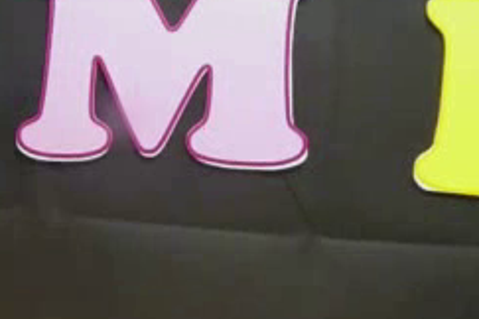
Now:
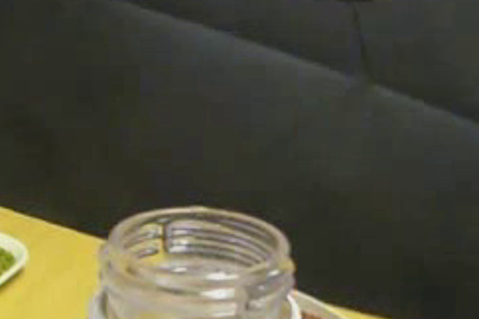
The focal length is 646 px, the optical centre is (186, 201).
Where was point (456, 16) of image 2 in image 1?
[373, 159]
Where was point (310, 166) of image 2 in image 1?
[284, 313]
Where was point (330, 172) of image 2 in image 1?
[302, 314]
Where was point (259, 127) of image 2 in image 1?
[234, 292]
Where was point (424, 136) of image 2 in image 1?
[371, 267]
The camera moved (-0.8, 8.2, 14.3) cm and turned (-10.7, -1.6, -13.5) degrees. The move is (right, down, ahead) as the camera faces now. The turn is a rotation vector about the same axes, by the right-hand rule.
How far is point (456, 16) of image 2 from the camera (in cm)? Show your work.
Match in image 1: (373, 159)
Lens distortion: too large to triangulate
Depth: about 61.5 cm
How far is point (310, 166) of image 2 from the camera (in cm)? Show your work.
Match in image 1: (284, 313)
Lens distortion: too large to triangulate
Depth: about 66.6 cm
